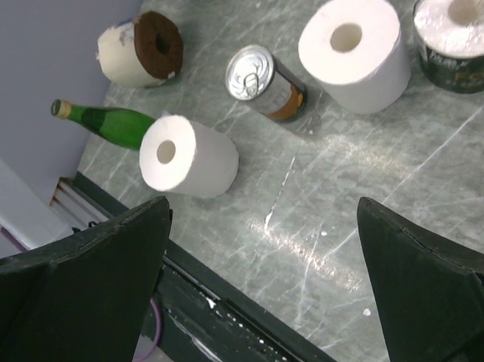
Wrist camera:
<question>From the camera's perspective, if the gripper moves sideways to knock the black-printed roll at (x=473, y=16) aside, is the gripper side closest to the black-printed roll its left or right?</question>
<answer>right</answer>
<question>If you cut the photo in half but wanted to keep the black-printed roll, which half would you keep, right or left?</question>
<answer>right</answer>
